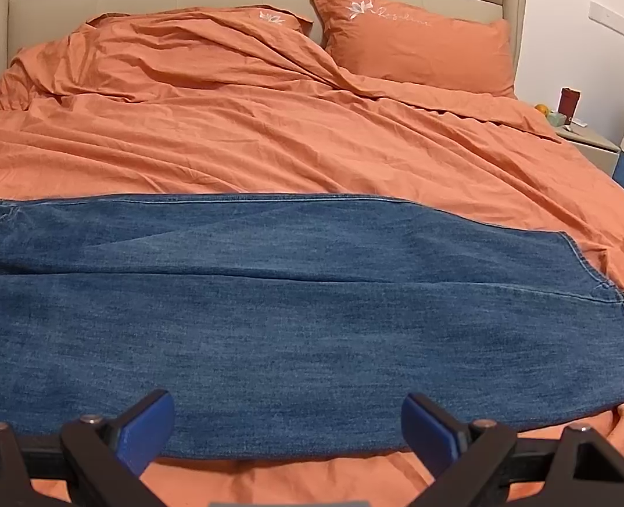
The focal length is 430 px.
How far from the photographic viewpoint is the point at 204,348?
1.163ft

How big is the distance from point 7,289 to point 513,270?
584 mm

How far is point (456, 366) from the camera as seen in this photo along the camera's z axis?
1.192 ft

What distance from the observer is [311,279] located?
17.72 inches

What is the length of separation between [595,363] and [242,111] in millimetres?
799

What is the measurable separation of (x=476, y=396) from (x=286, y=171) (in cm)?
46.7

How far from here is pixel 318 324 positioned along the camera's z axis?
1.278 ft

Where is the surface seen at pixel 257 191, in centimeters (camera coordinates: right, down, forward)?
(-7.9, -9.1, 62.4)

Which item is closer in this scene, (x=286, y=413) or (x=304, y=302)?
(x=286, y=413)

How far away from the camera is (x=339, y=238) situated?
0.53 m

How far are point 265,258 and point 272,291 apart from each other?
68 millimetres

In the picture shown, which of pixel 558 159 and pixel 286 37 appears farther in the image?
pixel 286 37

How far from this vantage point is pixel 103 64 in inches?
37.47

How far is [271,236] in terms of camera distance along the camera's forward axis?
1.684ft

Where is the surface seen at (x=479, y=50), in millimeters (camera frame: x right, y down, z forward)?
(547, -669, 1230)

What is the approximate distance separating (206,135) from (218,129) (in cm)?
3.1

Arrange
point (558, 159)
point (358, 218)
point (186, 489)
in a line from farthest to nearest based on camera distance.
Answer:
point (558, 159)
point (358, 218)
point (186, 489)

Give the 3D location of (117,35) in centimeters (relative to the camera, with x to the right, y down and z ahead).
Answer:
(-51.3, -60.5, 98.6)

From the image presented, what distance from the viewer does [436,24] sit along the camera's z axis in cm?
120.8

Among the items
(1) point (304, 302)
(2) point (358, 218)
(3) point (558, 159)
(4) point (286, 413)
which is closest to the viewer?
(4) point (286, 413)

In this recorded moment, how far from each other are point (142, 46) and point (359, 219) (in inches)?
32.70

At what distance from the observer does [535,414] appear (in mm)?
316

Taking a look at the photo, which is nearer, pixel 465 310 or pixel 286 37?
pixel 465 310
